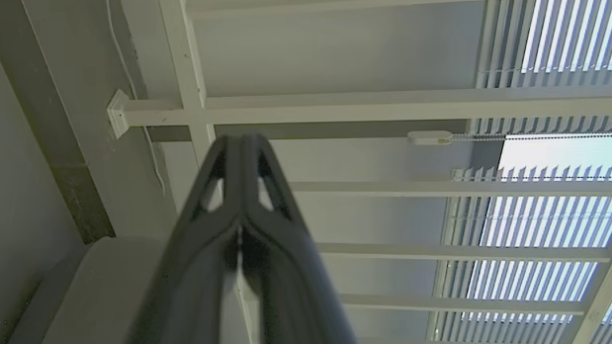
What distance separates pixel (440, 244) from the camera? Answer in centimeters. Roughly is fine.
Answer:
125
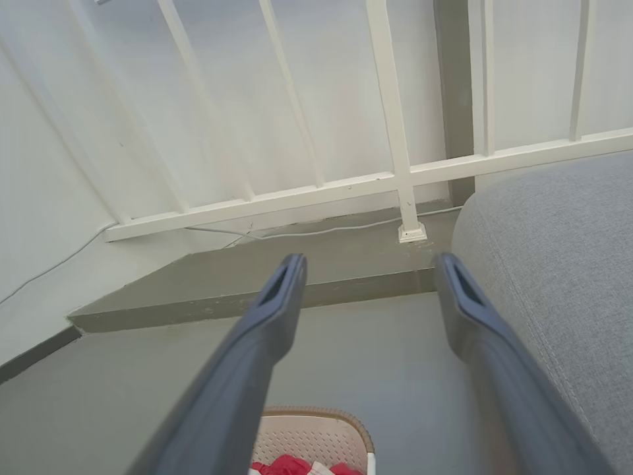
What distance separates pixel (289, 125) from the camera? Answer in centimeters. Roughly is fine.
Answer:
97
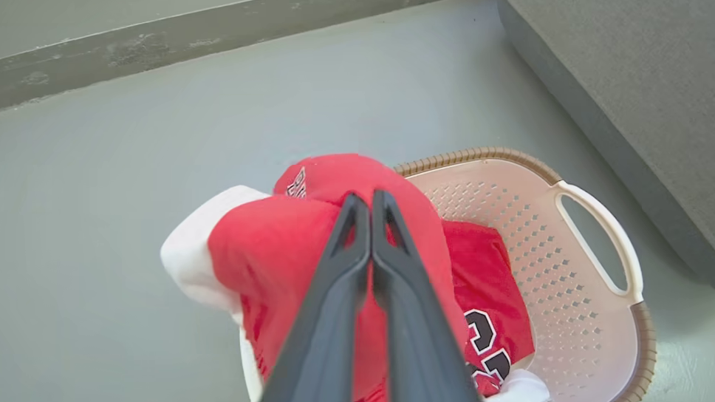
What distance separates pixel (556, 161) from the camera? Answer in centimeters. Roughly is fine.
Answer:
50
